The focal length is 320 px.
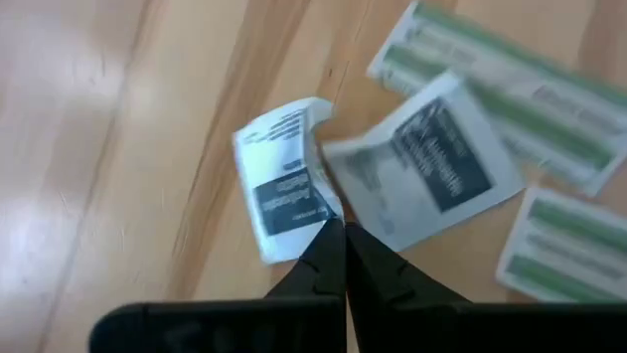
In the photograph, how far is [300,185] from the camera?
12.0 centimetres

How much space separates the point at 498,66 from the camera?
113 millimetres

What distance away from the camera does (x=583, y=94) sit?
4.13 inches

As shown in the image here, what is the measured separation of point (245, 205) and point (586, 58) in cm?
13.4

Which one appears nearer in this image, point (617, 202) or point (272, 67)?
point (617, 202)

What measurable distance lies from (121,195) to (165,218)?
27 millimetres

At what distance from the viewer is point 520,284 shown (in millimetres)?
106

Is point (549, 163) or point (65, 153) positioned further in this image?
point (65, 153)

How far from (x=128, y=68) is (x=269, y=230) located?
0.358 ft

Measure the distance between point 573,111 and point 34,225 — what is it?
24.4cm

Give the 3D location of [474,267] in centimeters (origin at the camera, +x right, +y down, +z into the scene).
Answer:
(5.6, 3.2, 11.0)

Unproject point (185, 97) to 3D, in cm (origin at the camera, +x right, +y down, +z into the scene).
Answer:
(-5.9, -3.6, 14.8)

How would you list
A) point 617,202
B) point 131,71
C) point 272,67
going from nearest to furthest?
point 617,202 < point 272,67 < point 131,71

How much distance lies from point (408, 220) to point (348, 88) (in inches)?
2.21

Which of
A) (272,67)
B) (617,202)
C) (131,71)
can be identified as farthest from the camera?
(131,71)

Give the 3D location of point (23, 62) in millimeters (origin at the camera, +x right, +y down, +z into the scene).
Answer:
(-160, -63, 178)

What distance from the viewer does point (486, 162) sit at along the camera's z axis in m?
0.110

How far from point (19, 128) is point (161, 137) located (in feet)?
0.304

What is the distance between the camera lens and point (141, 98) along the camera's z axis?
15.5 centimetres

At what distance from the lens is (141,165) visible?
0.497ft

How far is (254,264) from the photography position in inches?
5.21

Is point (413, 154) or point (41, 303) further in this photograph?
point (41, 303)

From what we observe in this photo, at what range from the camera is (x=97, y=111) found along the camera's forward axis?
6.35 inches
